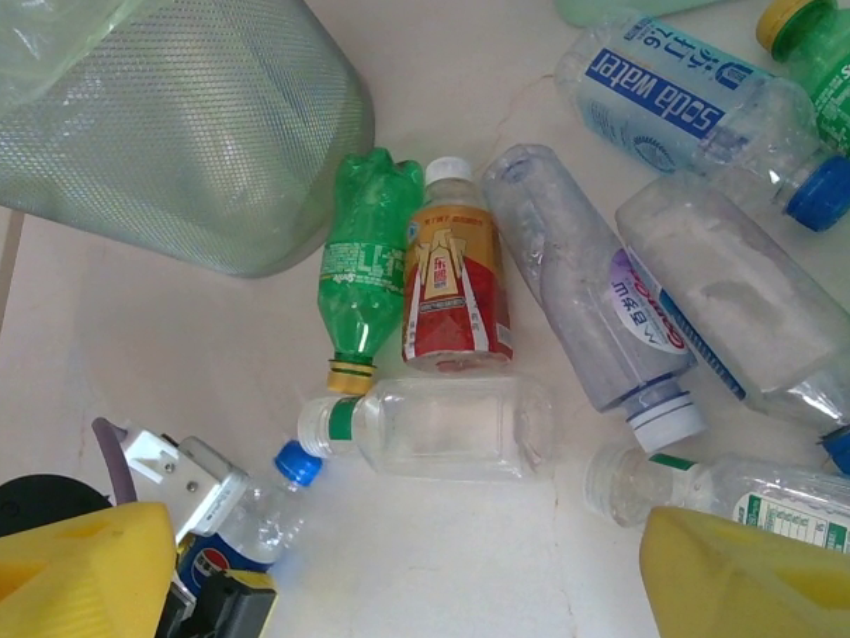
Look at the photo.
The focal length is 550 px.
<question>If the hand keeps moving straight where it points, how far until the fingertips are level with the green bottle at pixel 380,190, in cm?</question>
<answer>About 29.3 cm</answer>
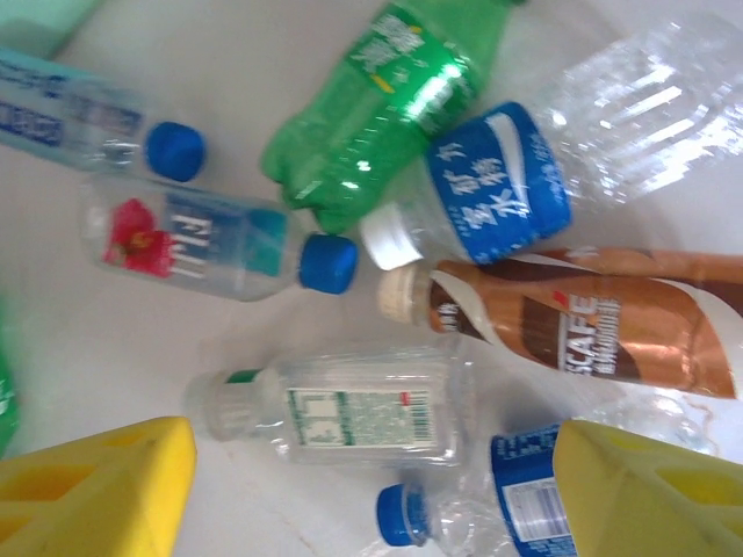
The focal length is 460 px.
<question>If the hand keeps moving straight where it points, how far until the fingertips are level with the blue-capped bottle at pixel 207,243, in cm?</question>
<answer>About 14.7 cm</answer>
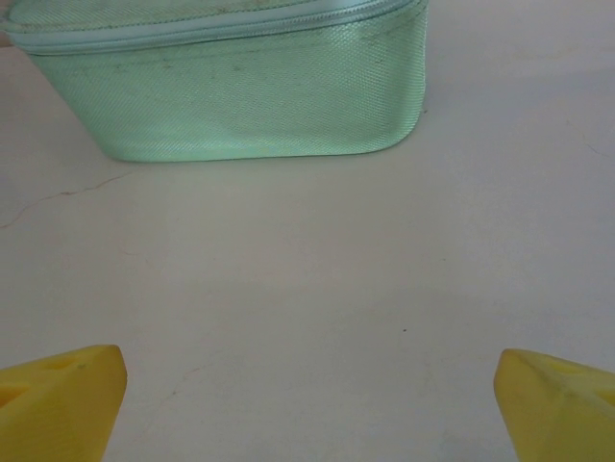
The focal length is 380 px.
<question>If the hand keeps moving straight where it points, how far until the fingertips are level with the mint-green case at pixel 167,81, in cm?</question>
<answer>About 13.5 cm</answer>
